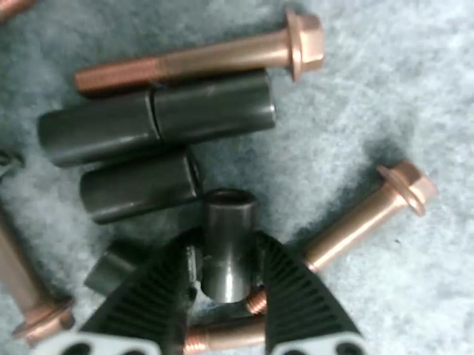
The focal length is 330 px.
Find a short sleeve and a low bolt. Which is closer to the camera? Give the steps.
Short sleeve: at (140, 184), depth: about 9.8 cm
Low bolt: at (219, 336), depth: about 11.9 cm
Depths: 9.8 < 11.9
Closer to the camera: short sleeve
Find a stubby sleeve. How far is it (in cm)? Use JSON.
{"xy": [111, 270], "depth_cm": 10.8}
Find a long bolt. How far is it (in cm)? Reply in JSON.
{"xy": [200, 59], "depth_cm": 9.4}
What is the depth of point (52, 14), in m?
0.099
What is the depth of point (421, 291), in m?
0.121
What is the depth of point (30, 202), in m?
0.113
